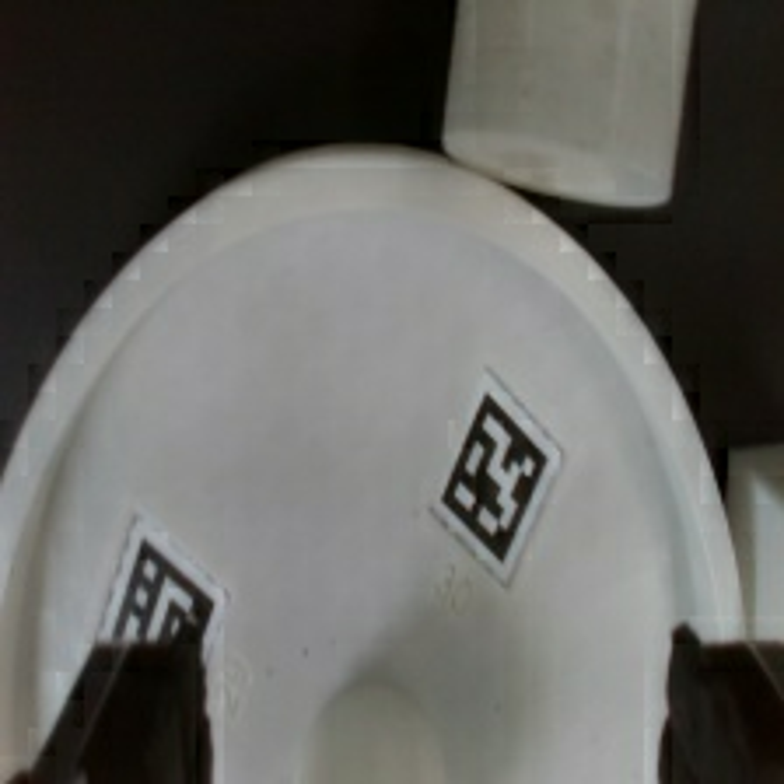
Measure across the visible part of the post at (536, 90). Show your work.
True span ≈ 4.0 cm
Edges: (448, 80), (680, 107)
Apparent span = √((680 − 448)² + (107 − 80)²) = 234 px
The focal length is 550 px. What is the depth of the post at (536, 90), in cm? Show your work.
Distance from the camera = focal length × true span ÷ apparent span = 550 × 4.0 ÷ 234 = 9.4 cm
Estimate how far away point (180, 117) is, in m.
0.126
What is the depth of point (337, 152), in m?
0.115
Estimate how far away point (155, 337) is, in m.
0.129
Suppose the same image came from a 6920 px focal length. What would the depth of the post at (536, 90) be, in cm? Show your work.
Distance from the camera = focal length × true span ÷ apparent span = 6920 × 4.0 ÷ 234 = 118.3 cm
